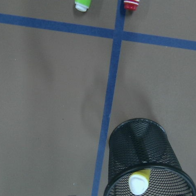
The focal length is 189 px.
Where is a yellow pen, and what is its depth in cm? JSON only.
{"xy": [138, 183], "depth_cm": 15.9}
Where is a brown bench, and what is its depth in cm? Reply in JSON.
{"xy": [39, 102], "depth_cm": 24.5}
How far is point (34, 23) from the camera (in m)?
0.21
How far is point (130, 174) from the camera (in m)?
0.18
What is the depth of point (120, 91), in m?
0.24
